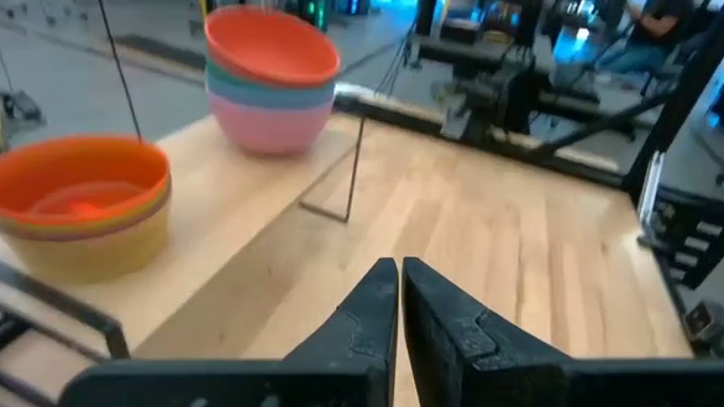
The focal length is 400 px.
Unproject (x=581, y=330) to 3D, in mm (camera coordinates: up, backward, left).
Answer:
(-167, -519, -288)

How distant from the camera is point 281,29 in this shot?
47.9 centimetres

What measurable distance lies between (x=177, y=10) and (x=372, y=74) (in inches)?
115.93

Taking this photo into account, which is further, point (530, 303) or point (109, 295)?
point (530, 303)

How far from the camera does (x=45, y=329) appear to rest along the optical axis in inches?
9.99

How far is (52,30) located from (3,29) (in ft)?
1.18

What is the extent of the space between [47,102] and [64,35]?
5.587ft

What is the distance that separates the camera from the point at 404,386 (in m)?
0.42

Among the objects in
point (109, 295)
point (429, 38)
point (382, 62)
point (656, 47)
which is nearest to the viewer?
point (109, 295)

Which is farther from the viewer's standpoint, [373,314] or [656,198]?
[656,198]

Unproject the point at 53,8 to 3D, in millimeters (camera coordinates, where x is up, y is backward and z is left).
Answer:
(2126, -4341, 3356)

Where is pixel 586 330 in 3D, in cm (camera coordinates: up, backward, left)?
(-16.8, -52.1, -29.6)

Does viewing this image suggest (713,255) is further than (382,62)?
No

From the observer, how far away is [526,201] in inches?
30.84

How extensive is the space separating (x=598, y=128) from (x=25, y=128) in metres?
2.95

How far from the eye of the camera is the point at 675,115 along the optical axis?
778 mm

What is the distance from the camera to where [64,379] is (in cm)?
37.0

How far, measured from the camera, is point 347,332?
6.3cm

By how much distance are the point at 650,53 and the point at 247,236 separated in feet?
13.26

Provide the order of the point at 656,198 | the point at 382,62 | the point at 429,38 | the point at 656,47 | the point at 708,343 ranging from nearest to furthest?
the point at 708,343
the point at 656,198
the point at 429,38
the point at 656,47
the point at 382,62

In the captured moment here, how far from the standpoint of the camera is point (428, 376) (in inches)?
3.01

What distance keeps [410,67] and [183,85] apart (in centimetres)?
255.4

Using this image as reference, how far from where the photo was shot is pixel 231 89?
0.41 meters
